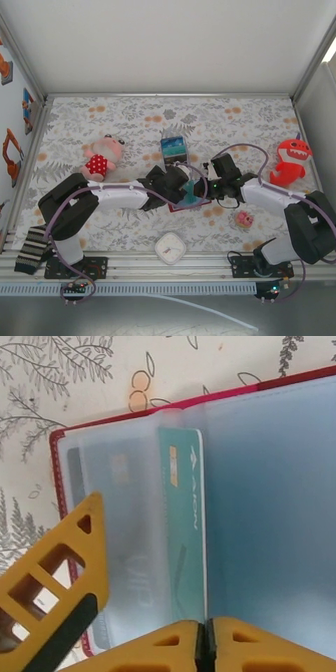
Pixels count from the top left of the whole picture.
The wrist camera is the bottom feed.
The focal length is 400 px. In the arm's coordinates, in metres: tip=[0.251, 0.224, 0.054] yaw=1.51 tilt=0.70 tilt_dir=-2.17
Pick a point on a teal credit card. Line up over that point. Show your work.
Teal credit card: pixel (182, 505)
Where the gripper would land: (271, 594)
Gap right in the image ≈ -0.023 m
Gap up in the image ≈ 0.028 m
Image right, in the arm's axes = (cos(yaw), sin(yaw)) = (cos(1.51), sin(1.51)) = (0.061, 0.998)
Image up, in the arm's axes = (-sin(yaw), cos(yaw)) = (-0.998, 0.061)
Move = gap right * image right + gap up * image up = -0.023 * (0.061, 0.998) + 0.028 * (-0.998, 0.061) = (-0.029, -0.021) m
New position = tip + move = (0.251, 0.224) + (-0.029, -0.021) = (0.222, 0.203) m
Distance to move = sqrt((-0.029)^2 + (-0.021)^2) = 0.036 m
Lined up already (within 0.02 m)? 0.036 >= 0.02, so no
